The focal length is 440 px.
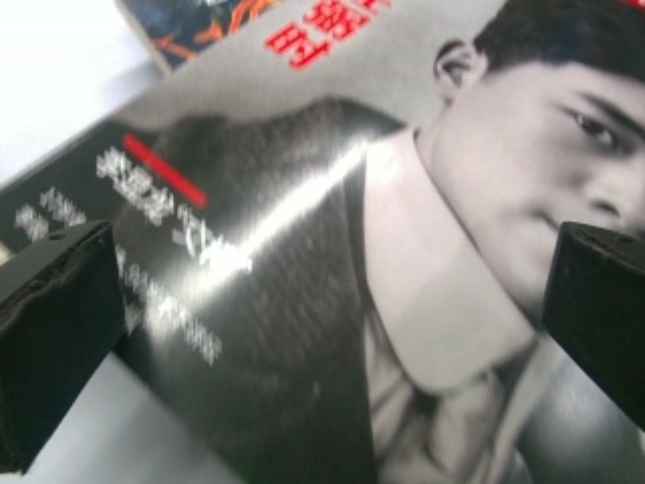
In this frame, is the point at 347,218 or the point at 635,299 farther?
the point at 347,218

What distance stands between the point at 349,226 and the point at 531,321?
43 millimetres

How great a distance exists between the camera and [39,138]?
0.155 m

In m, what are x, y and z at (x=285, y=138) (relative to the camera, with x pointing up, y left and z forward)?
(0.024, 0.009, 0.101)

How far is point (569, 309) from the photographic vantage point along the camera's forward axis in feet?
0.272

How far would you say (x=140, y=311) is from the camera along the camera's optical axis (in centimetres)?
8.5

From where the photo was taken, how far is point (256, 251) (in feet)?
0.290

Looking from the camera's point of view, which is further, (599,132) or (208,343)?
(599,132)

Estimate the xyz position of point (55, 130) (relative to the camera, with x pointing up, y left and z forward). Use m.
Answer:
(0.042, 0.100, 0.158)

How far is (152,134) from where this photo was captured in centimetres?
9.8

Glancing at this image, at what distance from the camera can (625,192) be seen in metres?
0.110

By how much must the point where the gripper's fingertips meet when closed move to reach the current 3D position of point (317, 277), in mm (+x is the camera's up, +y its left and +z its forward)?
(0, 6, -25)

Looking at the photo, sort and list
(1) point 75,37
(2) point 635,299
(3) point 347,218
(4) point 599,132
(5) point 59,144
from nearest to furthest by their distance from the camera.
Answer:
(2) point 635,299 < (3) point 347,218 < (4) point 599,132 < (5) point 59,144 < (1) point 75,37

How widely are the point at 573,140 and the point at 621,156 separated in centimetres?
1.3

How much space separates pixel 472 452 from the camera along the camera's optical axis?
0.084 metres

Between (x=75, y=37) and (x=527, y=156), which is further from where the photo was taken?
(x=75, y=37)

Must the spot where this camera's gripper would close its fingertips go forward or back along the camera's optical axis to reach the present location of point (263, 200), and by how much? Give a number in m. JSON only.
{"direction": "back", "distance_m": 0.021}

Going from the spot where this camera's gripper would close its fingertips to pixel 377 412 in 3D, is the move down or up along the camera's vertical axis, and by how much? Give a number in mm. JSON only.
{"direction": "down", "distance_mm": 25}

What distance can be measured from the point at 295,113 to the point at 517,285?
0.063m

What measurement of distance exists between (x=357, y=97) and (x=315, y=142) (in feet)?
0.062

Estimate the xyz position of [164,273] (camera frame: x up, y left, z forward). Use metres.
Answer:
(-0.006, 0.032, 0.086)

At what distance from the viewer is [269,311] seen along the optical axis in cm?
8.5

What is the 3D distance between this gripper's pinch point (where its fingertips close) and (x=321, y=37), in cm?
6.5

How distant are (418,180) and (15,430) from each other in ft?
0.288

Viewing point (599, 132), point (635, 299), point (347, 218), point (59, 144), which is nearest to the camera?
point (635, 299)

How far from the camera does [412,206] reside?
9.9cm

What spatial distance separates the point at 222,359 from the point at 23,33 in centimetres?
18.5
